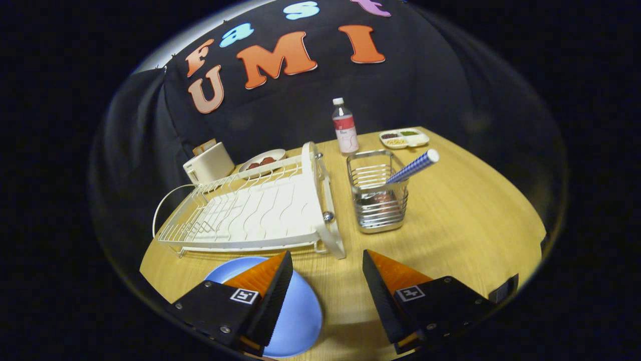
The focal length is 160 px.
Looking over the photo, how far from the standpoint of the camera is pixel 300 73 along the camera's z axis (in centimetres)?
52.2

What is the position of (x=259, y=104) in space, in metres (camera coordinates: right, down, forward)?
(-0.302, -0.437, 0.618)

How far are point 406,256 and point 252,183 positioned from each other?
0.46 meters

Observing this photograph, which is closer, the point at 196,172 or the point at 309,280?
the point at 309,280

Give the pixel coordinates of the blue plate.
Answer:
(295, 313)

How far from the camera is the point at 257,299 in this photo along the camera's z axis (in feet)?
0.20

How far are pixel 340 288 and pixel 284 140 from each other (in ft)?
2.40

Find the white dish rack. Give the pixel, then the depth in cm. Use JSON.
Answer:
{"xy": [250, 208], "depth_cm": 34.7}

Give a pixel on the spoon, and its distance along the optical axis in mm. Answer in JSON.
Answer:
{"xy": [413, 167], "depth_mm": 128}

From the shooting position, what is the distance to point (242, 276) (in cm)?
8.9

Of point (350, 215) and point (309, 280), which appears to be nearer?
point (309, 280)

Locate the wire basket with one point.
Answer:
[376,198]

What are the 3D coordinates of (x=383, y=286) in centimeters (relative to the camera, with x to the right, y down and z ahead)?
(3.6, 7.0, 7.9)

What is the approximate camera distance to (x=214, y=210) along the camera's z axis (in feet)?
1.23

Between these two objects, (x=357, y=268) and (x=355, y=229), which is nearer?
(x=357, y=268)

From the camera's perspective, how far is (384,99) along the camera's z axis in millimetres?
571

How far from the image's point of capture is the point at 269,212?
32.2cm

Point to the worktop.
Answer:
(465, 220)

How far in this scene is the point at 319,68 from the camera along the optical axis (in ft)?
1.65

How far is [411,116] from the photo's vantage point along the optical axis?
0.60 meters

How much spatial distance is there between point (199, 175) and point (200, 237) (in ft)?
0.94

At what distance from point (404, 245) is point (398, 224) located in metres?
0.03
